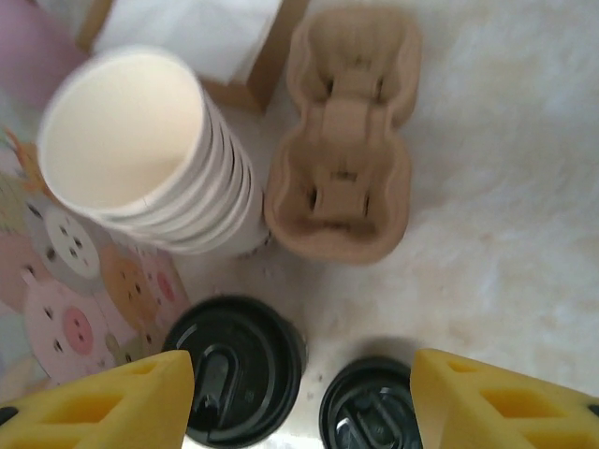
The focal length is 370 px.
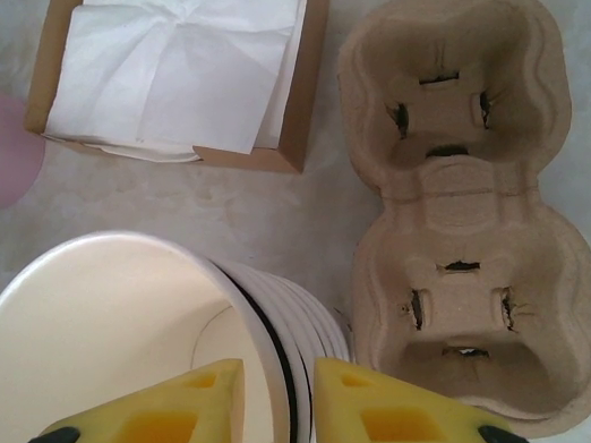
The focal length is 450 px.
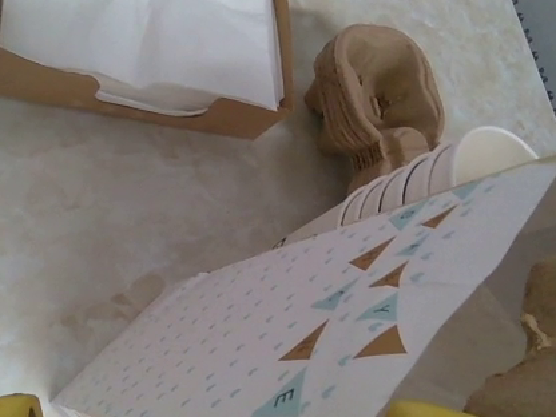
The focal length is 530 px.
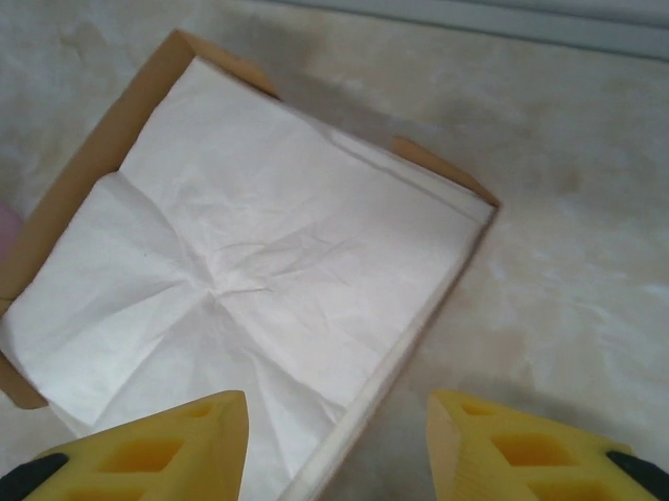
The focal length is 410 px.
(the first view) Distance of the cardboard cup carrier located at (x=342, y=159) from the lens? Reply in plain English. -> Looks like 29.8 centimeters.
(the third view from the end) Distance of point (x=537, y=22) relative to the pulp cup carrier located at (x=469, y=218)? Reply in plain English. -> approx 10.1 centimeters
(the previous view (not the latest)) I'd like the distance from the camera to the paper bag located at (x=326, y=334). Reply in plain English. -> Depth: 13.8 centimeters.
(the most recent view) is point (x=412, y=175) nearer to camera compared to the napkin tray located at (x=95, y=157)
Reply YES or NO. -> YES
